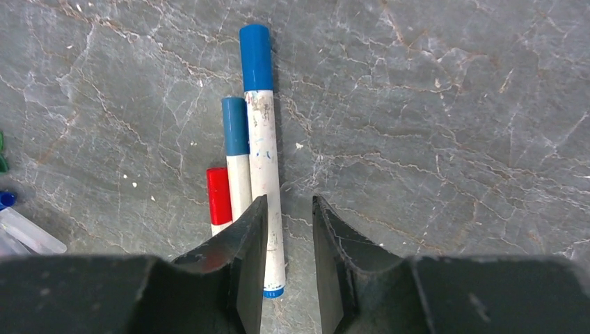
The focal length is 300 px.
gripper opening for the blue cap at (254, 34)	1.4 cm
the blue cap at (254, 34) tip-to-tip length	3.2 cm
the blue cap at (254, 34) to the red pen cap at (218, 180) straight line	7.7 cm
